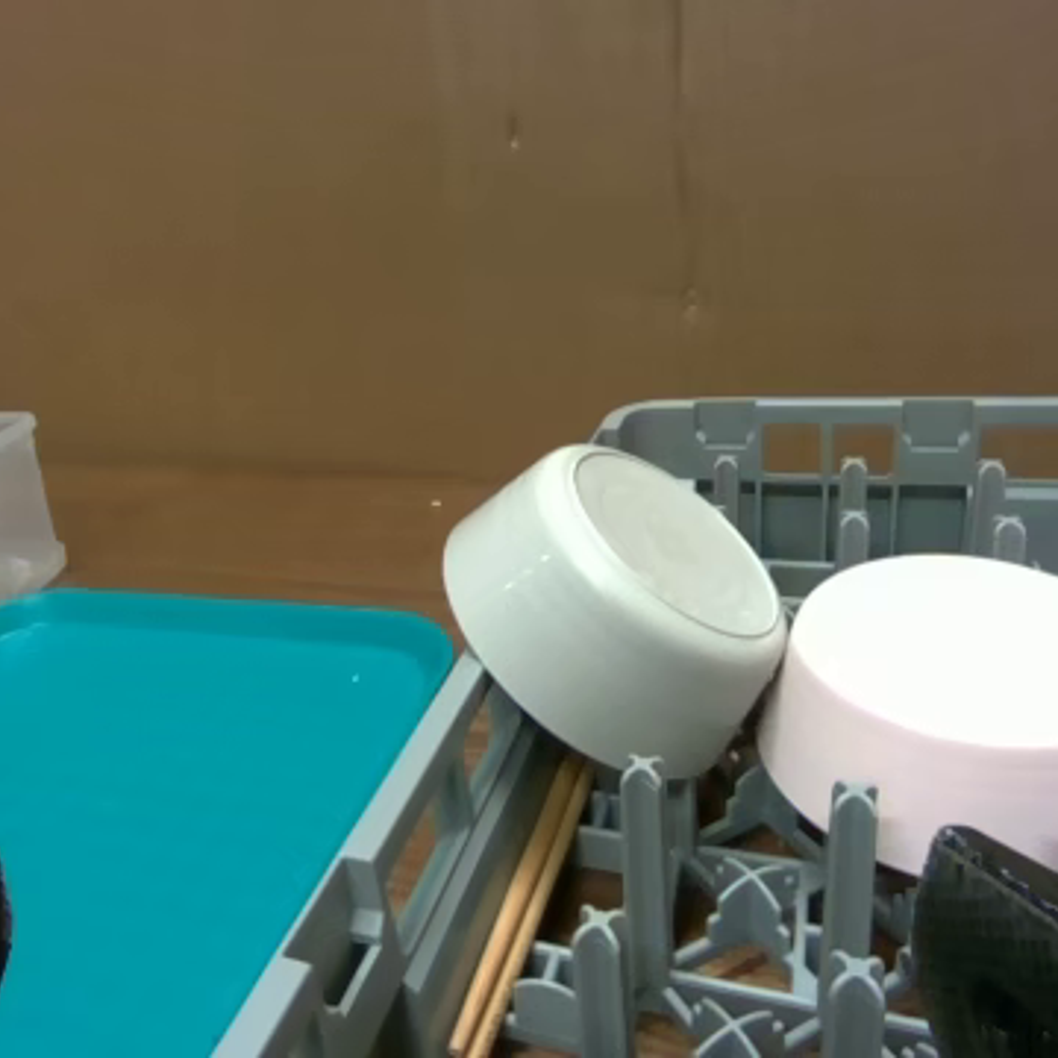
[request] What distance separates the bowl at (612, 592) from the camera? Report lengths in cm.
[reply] 27
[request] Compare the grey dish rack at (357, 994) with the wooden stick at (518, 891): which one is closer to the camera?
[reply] grey dish rack
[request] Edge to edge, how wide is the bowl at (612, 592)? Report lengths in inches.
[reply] 4
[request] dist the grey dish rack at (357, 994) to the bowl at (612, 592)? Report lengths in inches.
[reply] 5
